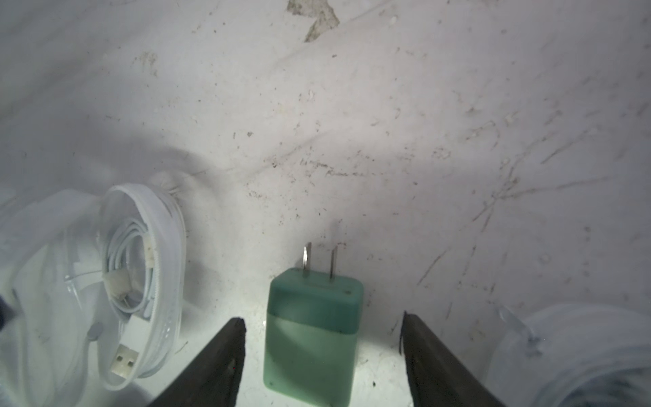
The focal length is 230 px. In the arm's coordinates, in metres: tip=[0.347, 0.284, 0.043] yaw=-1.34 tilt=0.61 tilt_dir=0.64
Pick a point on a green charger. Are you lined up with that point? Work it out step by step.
Green charger: pixel (313, 331)
Spot straight below the gripper: (324, 326)
Offset right in the image ≈ -0.005 m
Offset up in the image ≈ -0.002 m
Image right, in the arm's axes = (cos(yaw), sin(yaw)) = (cos(-1.34), sin(-1.34)) = (0.229, -0.973)
Image up, in the arm's axes = (-sin(yaw), cos(yaw)) = (0.973, 0.229)
Move = offset right × image right + offset up × image up = -0.005 × (0.229, -0.973) + (-0.002) × (0.973, 0.229) = (-0.003, 0.004) m
Target = tip + move = (0.347, 0.284) + (-0.003, 0.004) = (0.344, 0.288) m
Length of the move = √((-0.003)² + 0.004²) = 0.005 m
Lined up (within 0.02 m)? 0.005 < 0.02, so yes
